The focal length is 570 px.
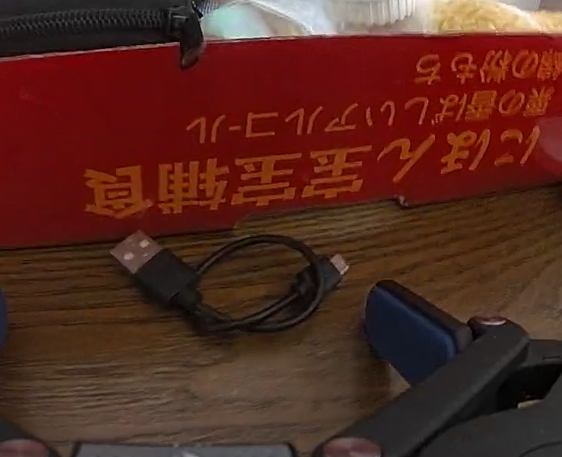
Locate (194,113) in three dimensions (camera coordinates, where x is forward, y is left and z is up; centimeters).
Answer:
(14.1, 2.2, 2.9)

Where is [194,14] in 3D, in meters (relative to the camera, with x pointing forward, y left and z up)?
(0.126, 0.020, 0.050)

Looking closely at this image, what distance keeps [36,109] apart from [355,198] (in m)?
0.103

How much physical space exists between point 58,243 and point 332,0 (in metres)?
0.125

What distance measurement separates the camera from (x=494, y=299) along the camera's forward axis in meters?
0.173

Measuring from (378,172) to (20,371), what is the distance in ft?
0.398

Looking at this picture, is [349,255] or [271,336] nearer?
[271,336]

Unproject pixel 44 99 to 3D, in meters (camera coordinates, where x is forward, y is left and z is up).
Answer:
(0.126, 0.057, 0.030)

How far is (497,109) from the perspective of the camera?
17.0 centimetres

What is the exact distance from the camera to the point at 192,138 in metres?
0.147

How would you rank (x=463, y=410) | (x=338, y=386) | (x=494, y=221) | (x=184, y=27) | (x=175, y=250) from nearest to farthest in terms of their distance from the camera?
(x=463, y=410) → (x=184, y=27) → (x=338, y=386) → (x=175, y=250) → (x=494, y=221)

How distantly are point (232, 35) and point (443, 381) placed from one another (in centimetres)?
12.2

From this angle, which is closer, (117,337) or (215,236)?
(117,337)

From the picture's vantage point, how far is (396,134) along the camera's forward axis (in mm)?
166

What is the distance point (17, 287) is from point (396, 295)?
0.359 ft

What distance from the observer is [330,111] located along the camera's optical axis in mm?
152

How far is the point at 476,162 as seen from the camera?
18.7cm

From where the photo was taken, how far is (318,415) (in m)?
0.142

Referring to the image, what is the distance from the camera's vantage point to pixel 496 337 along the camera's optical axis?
0.320 feet

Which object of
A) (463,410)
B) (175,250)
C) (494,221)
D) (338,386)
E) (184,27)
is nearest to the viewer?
(463,410)

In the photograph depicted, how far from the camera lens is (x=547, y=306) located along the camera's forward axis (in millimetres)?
172

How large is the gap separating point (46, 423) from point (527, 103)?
171mm

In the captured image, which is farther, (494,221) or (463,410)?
(494,221)
